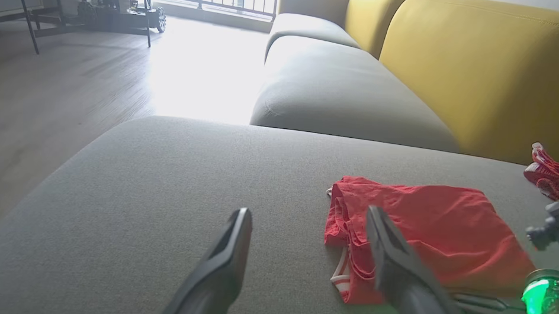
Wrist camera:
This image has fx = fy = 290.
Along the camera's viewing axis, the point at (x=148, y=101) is 1.55 metres out.
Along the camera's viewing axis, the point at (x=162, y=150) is 0.44 metres out.
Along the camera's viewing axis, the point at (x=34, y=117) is 1.28 metres out.
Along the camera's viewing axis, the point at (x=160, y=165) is 0.40 metres out.
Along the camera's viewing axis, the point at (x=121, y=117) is 1.37 metres out.
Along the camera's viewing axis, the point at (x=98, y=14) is 2.59 metres out.
